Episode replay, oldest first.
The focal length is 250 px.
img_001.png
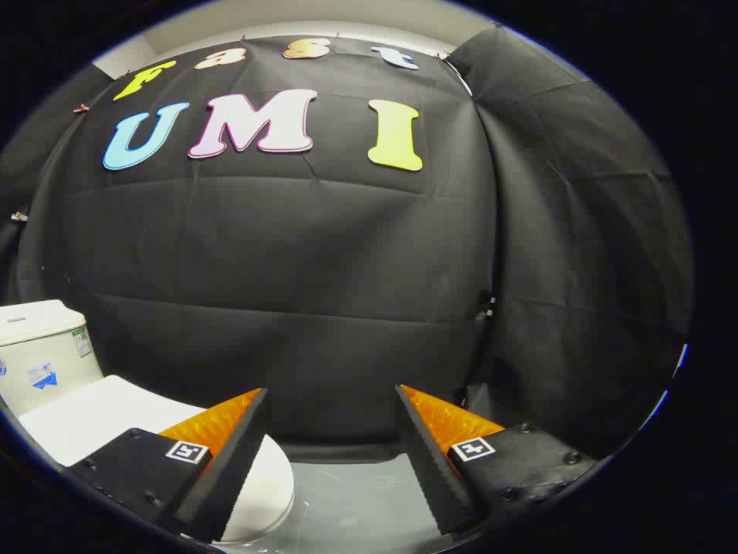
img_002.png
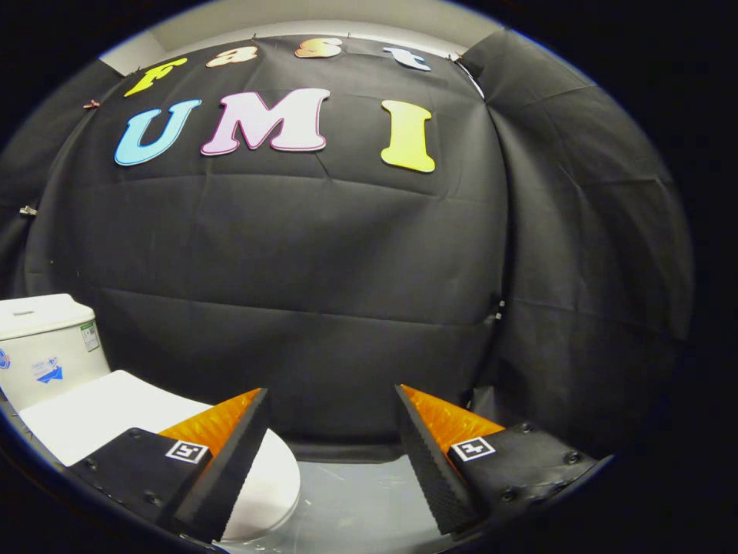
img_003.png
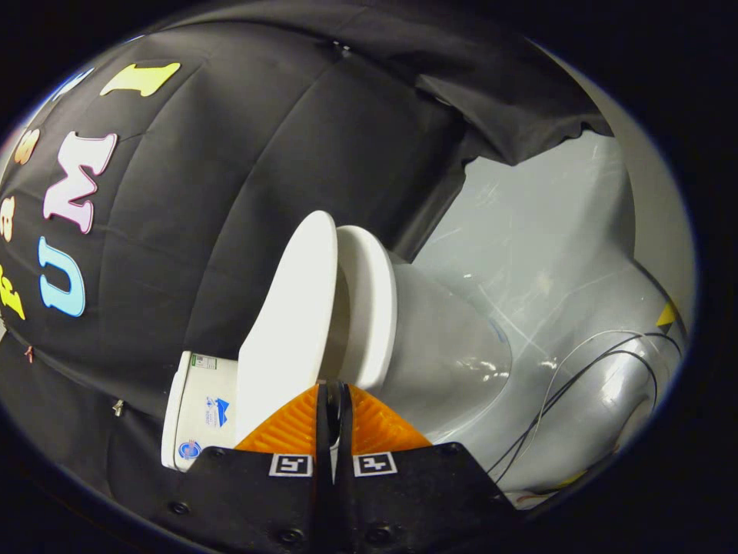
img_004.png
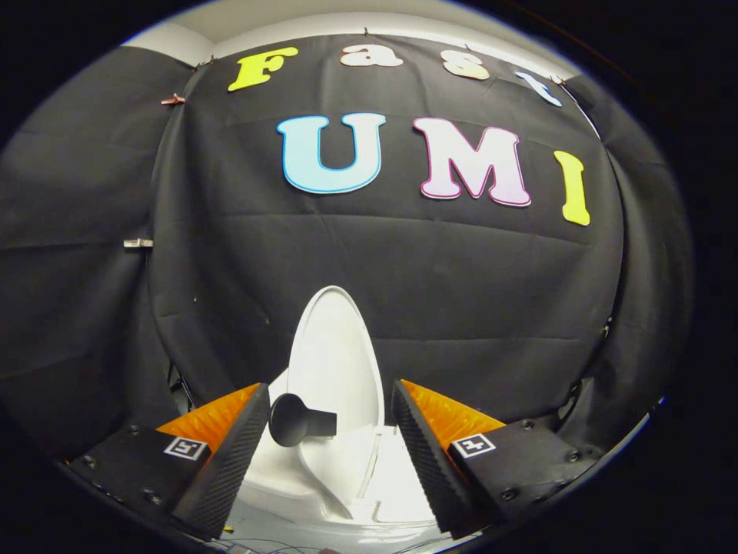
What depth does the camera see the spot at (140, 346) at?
23.7 inches.
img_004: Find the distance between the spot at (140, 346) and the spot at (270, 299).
22.8 inches.
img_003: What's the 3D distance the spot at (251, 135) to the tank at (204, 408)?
30.3 inches.
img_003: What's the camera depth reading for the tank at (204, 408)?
14.7 inches.
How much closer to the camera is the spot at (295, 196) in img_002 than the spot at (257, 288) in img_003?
5.1 inches.
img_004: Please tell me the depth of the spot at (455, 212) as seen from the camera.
27.3 inches.
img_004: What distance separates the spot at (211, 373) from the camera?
30.6 inches.
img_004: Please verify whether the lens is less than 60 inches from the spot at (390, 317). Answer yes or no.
Yes.
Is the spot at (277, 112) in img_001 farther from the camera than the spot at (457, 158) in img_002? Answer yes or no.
No.
